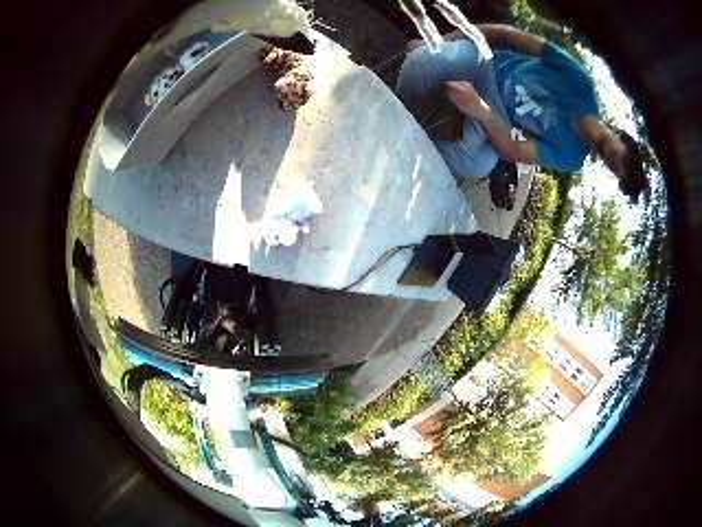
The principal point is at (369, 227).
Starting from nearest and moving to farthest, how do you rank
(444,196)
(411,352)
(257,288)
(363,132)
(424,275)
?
(363,132) → (257,288) → (444,196) → (424,275) → (411,352)

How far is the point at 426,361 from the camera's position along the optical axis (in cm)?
373.7

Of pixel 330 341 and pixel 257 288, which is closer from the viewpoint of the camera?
pixel 257 288

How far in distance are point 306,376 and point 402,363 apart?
370.0 cm

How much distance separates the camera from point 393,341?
2.242 metres

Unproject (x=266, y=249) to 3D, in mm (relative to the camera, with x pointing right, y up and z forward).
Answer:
(-245, -12, 367)

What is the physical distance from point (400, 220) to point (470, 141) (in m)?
0.436

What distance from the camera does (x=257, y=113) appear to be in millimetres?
228

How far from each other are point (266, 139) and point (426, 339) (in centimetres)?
396.2

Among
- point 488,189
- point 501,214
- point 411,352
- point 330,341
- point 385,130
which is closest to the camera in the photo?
point 385,130

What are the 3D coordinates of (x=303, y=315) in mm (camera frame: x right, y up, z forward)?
(-484, -542, 1167)

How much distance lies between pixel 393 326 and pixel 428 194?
1885mm

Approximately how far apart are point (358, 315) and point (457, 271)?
98.1cm

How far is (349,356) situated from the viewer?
179.8cm

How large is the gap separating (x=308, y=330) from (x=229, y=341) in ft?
3.025

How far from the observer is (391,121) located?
1.265 feet

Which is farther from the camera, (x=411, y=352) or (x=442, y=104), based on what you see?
(x=411, y=352)

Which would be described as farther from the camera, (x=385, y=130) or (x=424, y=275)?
(x=424, y=275)

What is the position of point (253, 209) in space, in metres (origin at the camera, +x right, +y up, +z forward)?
(-0.247, 0.075, 0.312)

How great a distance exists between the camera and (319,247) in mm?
441

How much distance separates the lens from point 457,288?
3.134ft

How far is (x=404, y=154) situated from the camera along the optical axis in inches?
17.84

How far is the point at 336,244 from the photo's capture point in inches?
18.35
